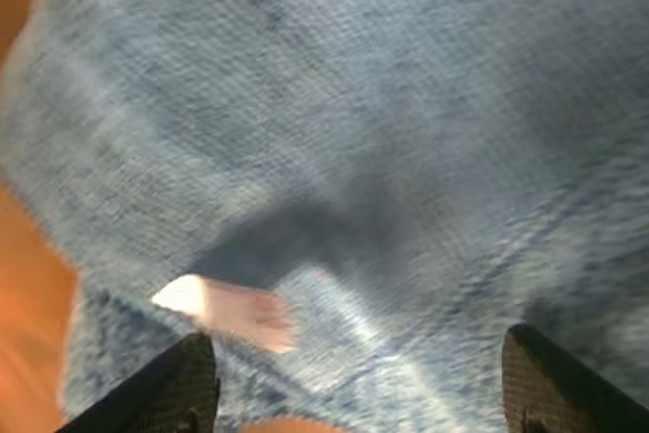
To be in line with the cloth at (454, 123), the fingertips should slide 2 cm to the right.
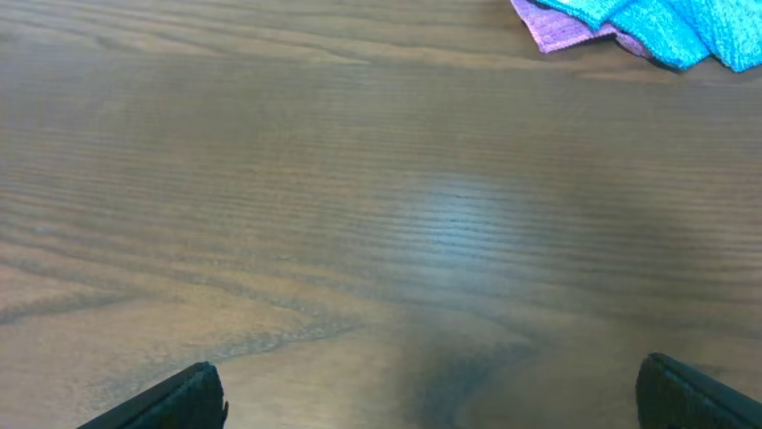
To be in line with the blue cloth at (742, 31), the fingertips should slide 20 cm to the right.
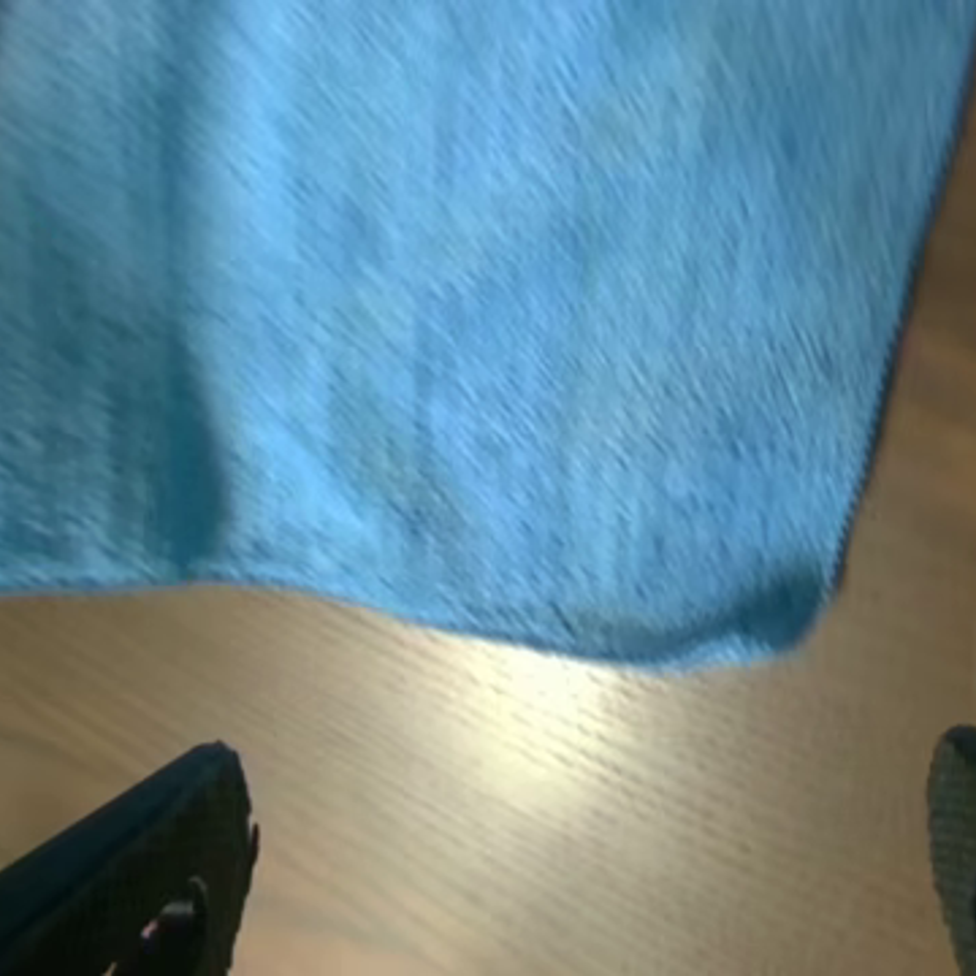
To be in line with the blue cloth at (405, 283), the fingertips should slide 4 cm to the left.
